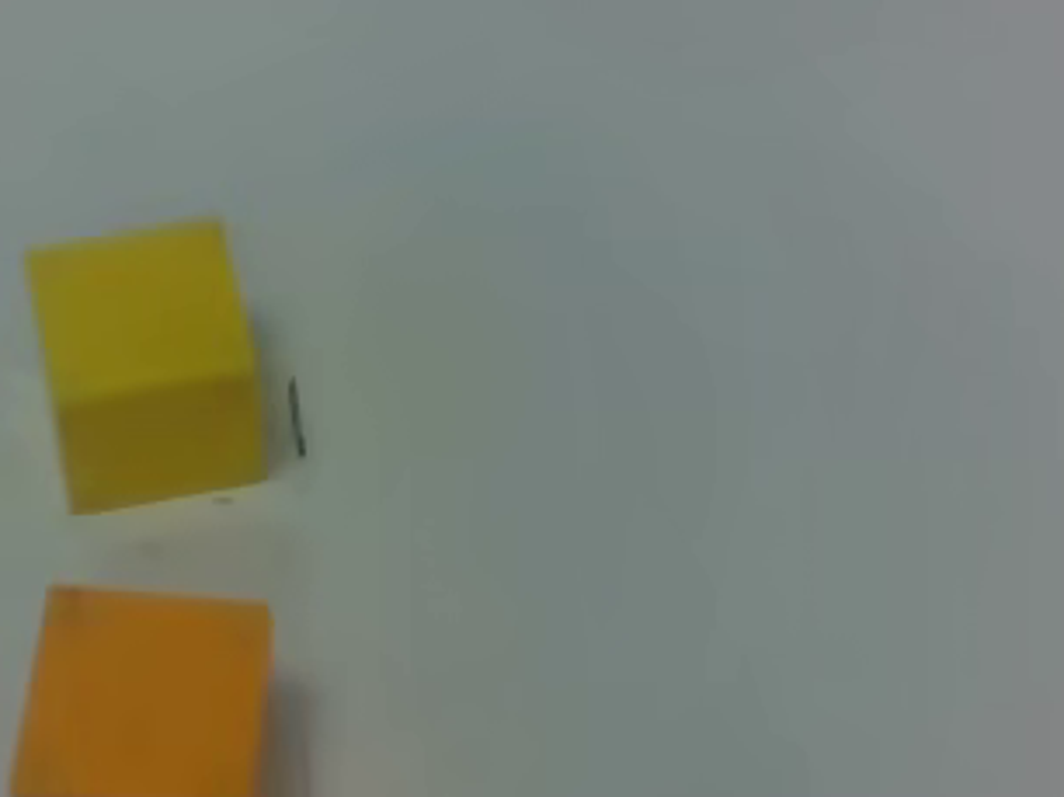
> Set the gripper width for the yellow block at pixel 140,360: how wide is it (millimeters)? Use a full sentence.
The breadth of the yellow block at pixel 140,360 is about 42mm.
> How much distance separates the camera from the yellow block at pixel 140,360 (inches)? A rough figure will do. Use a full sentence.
The depth of the yellow block at pixel 140,360 is 16in.
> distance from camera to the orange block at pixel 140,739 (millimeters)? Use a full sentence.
The orange block at pixel 140,739 has a depth from the camera of 361mm.
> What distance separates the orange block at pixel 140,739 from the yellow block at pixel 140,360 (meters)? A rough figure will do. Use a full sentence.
The distance of the orange block at pixel 140,739 from the yellow block at pixel 140,360 is about 0.08m.
